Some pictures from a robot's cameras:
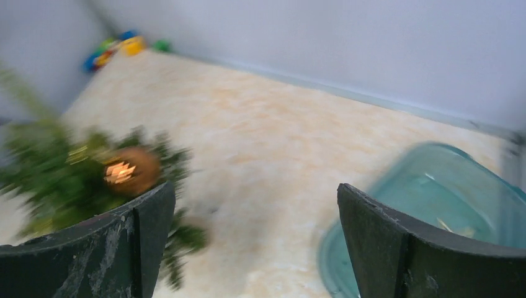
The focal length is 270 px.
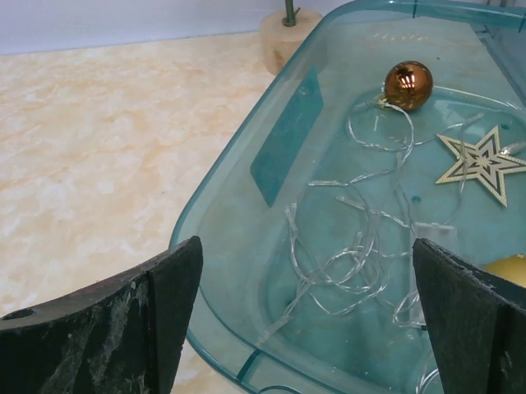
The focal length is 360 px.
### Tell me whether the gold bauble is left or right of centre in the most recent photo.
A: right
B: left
A: right

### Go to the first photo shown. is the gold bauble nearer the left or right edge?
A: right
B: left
B: left

